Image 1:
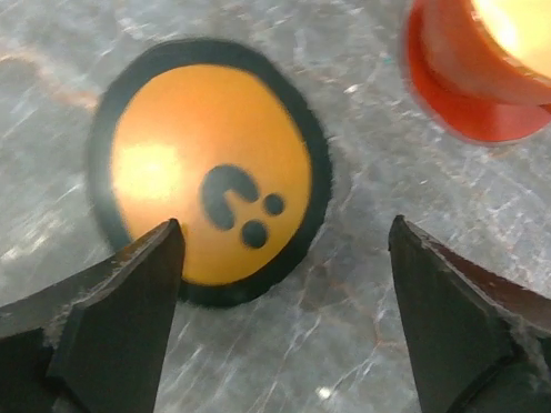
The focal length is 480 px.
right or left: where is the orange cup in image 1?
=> right
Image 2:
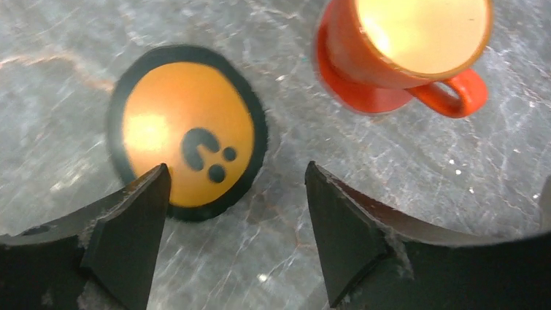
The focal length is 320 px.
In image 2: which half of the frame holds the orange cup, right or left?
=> right
